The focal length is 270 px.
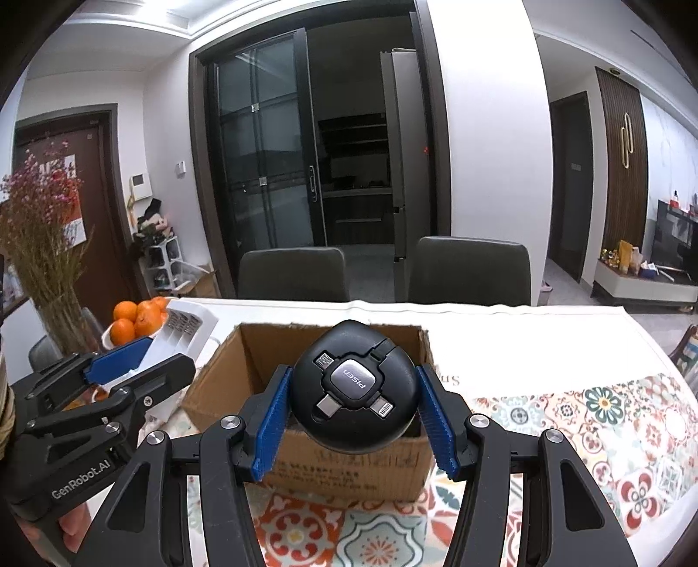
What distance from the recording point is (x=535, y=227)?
1.18 metres

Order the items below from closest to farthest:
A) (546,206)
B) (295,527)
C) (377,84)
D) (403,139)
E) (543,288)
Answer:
1. (295,527)
2. (546,206)
3. (403,139)
4. (543,288)
5. (377,84)

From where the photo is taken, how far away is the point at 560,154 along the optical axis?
86.90 inches

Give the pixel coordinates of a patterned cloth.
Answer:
(589, 419)

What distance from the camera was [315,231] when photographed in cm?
157.6

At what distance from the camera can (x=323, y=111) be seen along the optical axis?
2809 millimetres

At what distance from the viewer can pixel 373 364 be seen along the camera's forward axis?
104 millimetres

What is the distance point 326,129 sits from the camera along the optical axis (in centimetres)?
295.0

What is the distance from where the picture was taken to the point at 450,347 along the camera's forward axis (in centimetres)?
48.2

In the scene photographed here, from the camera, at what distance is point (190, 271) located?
5.386 feet

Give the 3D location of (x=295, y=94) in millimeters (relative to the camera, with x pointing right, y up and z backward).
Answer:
(-332, 1197, -1199)

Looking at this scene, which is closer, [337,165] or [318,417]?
[318,417]

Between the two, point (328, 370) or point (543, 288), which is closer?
point (328, 370)

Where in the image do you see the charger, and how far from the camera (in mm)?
(183, 336), 143 mm

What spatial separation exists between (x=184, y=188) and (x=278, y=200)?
0.73 meters

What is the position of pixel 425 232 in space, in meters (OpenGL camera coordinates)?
(0.437, 0.414, -1.557)

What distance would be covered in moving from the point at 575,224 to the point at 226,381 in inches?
134.44

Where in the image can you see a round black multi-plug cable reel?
(354, 388)

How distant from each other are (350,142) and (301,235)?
2.14 meters

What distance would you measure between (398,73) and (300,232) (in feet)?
3.85
